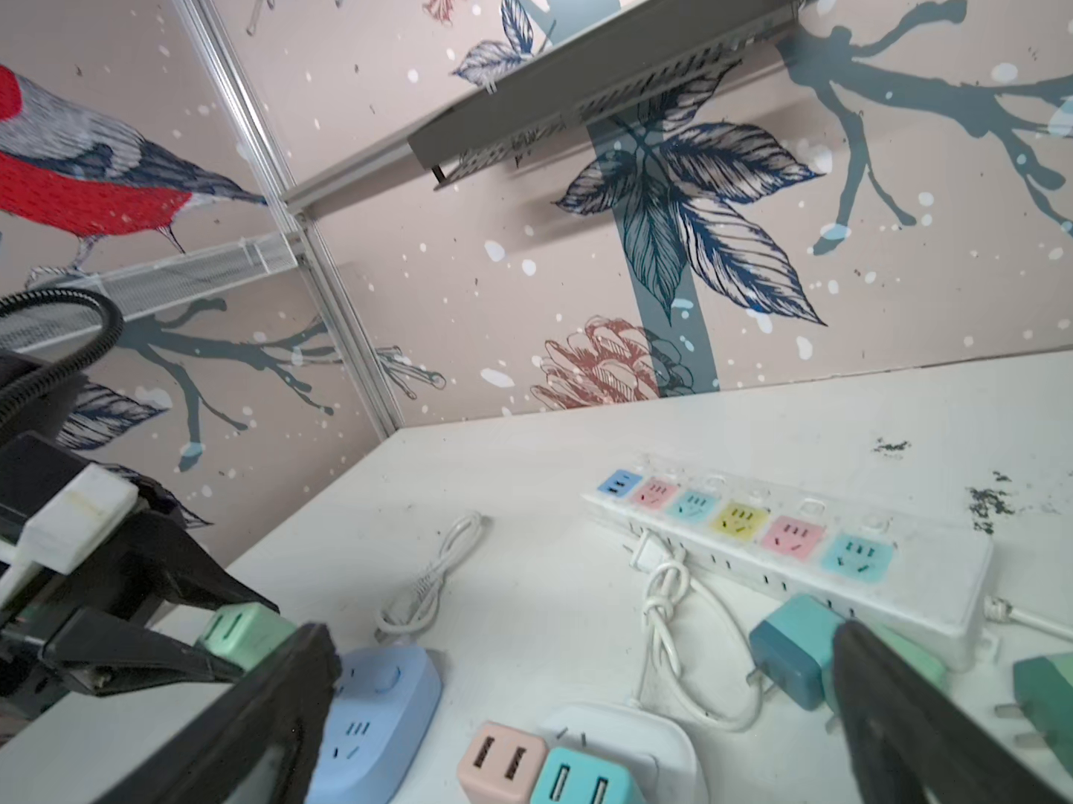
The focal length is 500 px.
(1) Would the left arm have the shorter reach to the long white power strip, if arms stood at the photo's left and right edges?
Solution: No
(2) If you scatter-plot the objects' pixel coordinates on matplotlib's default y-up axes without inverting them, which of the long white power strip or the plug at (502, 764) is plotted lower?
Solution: The long white power strip
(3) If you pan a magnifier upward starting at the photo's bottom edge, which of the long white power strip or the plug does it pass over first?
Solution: The plug
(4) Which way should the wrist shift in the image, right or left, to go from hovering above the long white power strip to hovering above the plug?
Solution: Left
